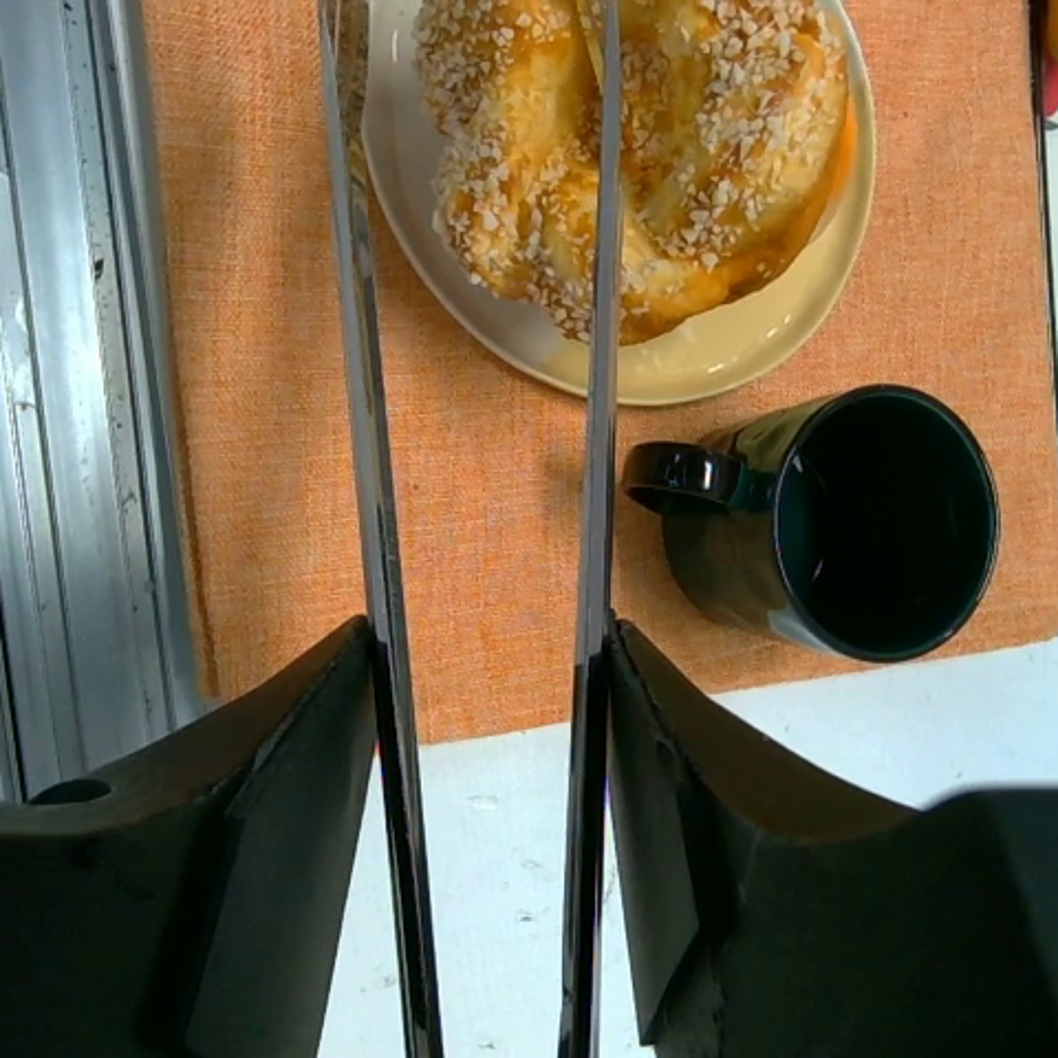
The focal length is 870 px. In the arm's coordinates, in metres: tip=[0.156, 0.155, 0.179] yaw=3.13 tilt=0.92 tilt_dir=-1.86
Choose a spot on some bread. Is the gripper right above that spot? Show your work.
Bread: pixel (735, 82)
Where the gripper would land: (351, 582)
Gap right in the picture ≈ 0.073 m
Gap up in the picture ≈ 0.127 m
Picture right, in the arm's axes = (cos(yaw), sin(yaw)) = (cos(3.13), sin(3.13)) = (-1.000, 0.012)
Picture up, in the arm's axes = (-sin(yaw), cos(yaw)) = (-0.012, -1.000)
Move = gap right · picture right + gap up · picture up = 0.073 · (-1.000, 0.012) + 0.127 · (-0.012, -1.000) = (-0.075, -0.126) m
New position = tip + move = (0.156, 0.155) + (-0.075, -0.126) = (0.081, 0.029) m
Length of the move = √((-0.075)² + (-0.126)²) = 0.147 m
Lined up (within 0.02 m)? 0.147 ≥ 0.02, so no
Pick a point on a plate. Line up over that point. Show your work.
Plate: pixel (735, 342)
Where the gripper would land: (351, 582)
Gap right in the picture ≈ 0.148 m
Gap up in the picture ≈ 0.093 m
Picture right, in the arm's axes = (cos(yaw), sin(yaw)) = (cos(3.13), sin(3.13)) = (-1.000, 0.012)
Picture up, in the arm's axes = (-sin(yaw), cos(yaw)) = (-0.012, -1.000)
Move = gap right · picture right + gap up · picture up = 0.148 · (-1.000, 0.012) + 0.093 · (-0.012, -1.000) = (-0.149, -0.091) m
New position = tip + move = (0.156, 0.155) + (-0.149, -0.091) = (0.007, 0.064) m
Length of the move = √((-0.149)² + (-0.091)²) = 0.175 m
Lined up before moving (within 0.02 m)? 0.175 ≥ 0.02, so no
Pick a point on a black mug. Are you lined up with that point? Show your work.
Black mug: pixel (832, 523)
Where the gripper would land: (351, 582)
Gap right in the picture ≈ 0.192 m
Gap up in the picture ≈ 0.022 m
Picture right, in the arm's axes = (cos(yaw), sin(yaw)) = (cos(3.13), sin(3.13)) = (-1.000, 0.012)
Picture up, in the arm's axes = (-sin(yaw), cos(yaw)) = (-0.012, -1.000)
Move = gap right · picture right + gap up · picture up = 0.192 · (-1.000, 0.012) + 0.022 · (-0.012, -1.000) = (-0.192, -0.020) m
New position = tip + move = (0.156, 0.155) + (-0.192, -0.020) = (-0.036, 0.135) m
Length of the move = √((-0.192)² + (-0.020)²) = 0.193 m
Lined up (within 0.02 m)? 0.193 ≥ 0.02, so no
